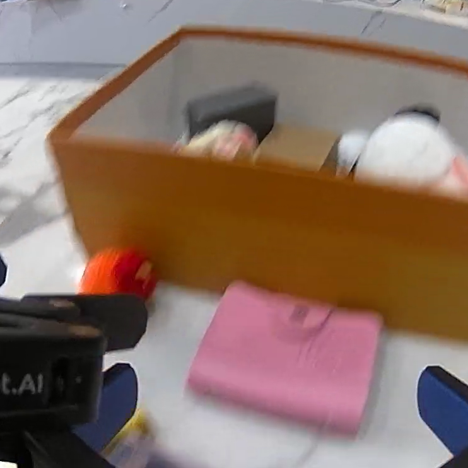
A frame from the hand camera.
(1) Is it a mistake to try to cover the pink card wallet located at (x=281, y=355) with a cloth cut exactly to the outline of the orange box located at (x=429, y=261)?
Solution: no
(2) If the pink card wallet located at (x=281, y=355) were tagged 'large' and the orange box located at (x=429, y=261) tagged 'small', would the tags be wrong?
Solution: yes
